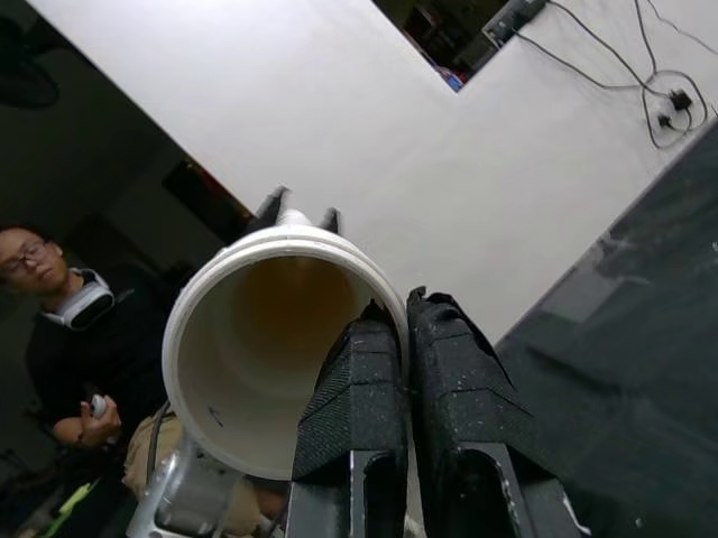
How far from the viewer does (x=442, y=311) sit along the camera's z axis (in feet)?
0.277

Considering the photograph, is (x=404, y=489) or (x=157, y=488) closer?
(x=404, y=489)

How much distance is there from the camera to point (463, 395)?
0.064 metres

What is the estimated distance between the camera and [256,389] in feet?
0.380

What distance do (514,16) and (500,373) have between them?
4.388ft

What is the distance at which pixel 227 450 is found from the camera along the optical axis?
0.096 metres

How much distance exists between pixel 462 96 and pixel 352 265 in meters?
1.208

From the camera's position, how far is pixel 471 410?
0.061 m

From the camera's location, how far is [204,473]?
1.046 ft

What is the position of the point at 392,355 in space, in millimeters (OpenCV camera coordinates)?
(6, 15, 75)

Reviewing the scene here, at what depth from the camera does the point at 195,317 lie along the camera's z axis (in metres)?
0.099

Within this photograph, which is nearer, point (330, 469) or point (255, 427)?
point (330, 469)

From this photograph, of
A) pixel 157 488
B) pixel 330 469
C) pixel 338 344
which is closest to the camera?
pixel 330 469

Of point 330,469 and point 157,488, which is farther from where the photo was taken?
point 157,488

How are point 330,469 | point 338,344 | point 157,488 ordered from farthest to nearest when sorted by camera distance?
point 157,488 > point 338,344 > point 330,469

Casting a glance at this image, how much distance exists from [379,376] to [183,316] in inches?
1.71

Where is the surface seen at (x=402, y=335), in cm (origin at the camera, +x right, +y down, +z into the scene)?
(0.9, 1.4, 9.0)

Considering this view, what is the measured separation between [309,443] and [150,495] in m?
0.326

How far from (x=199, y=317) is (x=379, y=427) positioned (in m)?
0.057

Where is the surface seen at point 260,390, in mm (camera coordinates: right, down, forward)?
(-25, 33, 117)

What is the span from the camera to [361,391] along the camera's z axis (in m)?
0.066

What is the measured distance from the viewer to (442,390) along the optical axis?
0.066m

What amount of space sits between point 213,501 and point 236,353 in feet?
0.852
